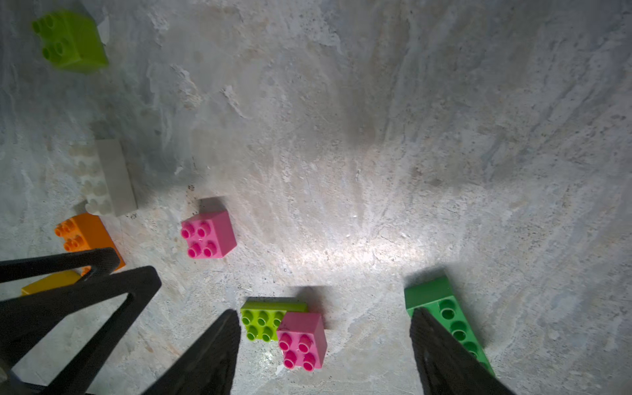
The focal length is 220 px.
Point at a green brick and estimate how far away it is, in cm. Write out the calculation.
Location: (262, 314)
Edges: (273, 340), (274, 302)
Size in pixels = √((274 − 273)² + (340 − 302)²) = 38 px
Real size ≈ 3.2 cm
Distance from the camera = focal length × real size / size in pixels = 220 × 3.2 / 38 = 18.5 cm
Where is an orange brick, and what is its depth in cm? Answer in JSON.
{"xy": [82, 231], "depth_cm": 22.0}
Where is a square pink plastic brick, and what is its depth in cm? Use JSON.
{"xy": [207, 233], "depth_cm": 17.5}
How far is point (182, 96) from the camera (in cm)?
17.2
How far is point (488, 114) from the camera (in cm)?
12.7
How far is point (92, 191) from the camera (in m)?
0.19
